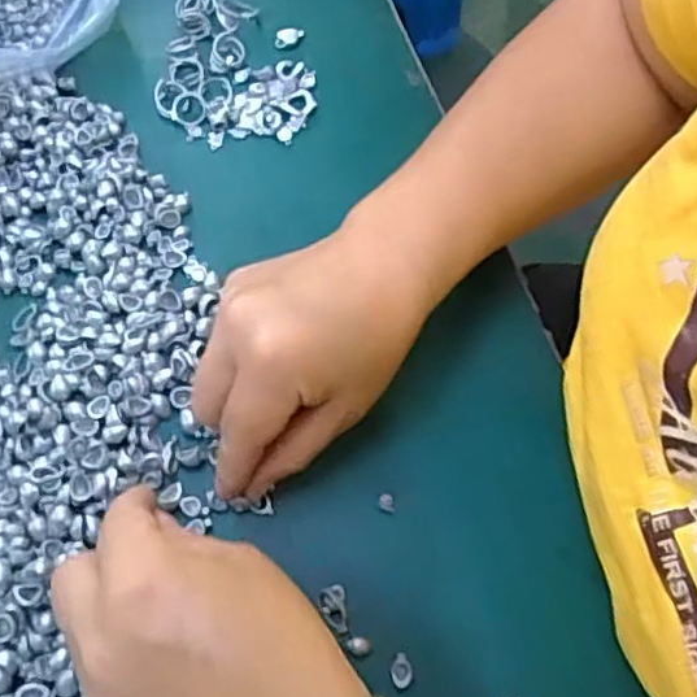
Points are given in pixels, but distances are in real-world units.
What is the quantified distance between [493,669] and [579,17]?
0.898ft

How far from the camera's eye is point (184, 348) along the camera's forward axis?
0.365m

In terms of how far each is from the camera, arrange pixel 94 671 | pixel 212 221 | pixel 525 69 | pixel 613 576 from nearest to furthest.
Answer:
pixel 94 671, pixel 613 576, pixel 525 69, pixel 212 221

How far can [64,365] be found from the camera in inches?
14.11

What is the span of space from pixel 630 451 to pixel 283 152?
0.246 meters

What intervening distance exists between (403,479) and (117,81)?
0.943 feet

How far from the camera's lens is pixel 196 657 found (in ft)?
0.777

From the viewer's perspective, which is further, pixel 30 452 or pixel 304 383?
pixel 30 452

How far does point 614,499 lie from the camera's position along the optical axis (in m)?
0.271

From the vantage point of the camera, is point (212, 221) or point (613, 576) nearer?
point (613, 576)

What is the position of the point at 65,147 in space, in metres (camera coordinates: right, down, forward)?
(-0.160, -0.113, 0.409)

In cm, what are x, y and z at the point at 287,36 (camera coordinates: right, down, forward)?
(-3.8, -19.2, 45.4)

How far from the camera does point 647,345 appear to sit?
10.14 inches

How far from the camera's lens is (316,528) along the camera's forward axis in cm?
33.8

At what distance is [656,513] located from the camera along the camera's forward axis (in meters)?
0.253

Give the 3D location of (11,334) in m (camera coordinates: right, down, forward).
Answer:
(-0.169, -0.007, 0.370)

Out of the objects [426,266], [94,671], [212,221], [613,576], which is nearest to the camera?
[94,671]

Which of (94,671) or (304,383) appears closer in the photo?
(94,671)

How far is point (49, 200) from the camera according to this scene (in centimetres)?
39.5

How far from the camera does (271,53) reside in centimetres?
44.9

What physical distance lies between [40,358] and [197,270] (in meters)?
0.089

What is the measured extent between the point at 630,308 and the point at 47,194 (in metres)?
0.297

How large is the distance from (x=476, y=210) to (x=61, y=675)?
248 mm
